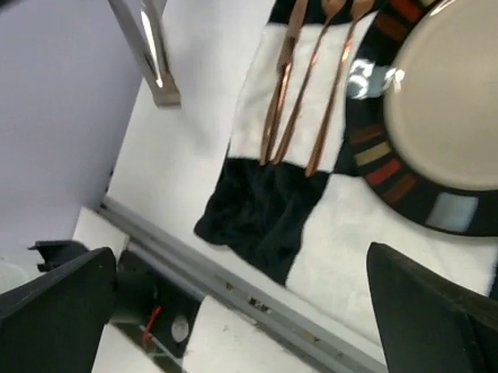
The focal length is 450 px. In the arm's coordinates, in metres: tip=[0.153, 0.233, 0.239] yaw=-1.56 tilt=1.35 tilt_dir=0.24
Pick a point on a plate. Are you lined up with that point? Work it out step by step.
Plate: pixel (480, 86)
Spot straight below the gripper: (480, 309)
Error right in the picture ≈ 0.033 m
Error up in the picture ≈ 0.149 m
Picture right, in the arm's axes = (cos(yaw), sin(yaw)) = (cos(-1.56), sin(-1.56)) = (0.011, -1.000)
Picture up, in the arm's axes = (-sin(yaw), cos(yaw)) = (1.000, 0.011)
Move = error right · picture right + error up · picture up = 0.033 · (0.011, -1.000) + 0.149 · (1.000, 0.011) = (0.149, -0.031) m
Target = tip + move = (0.153, 0.233) + (0.149, -0.031) = (0.302, 0.202) m
Length of the move = √(0.149² + (-0.031)²) = 0.152 m
Lined up (within 0.02 m)? 0.152 ≥ 0.02, so no
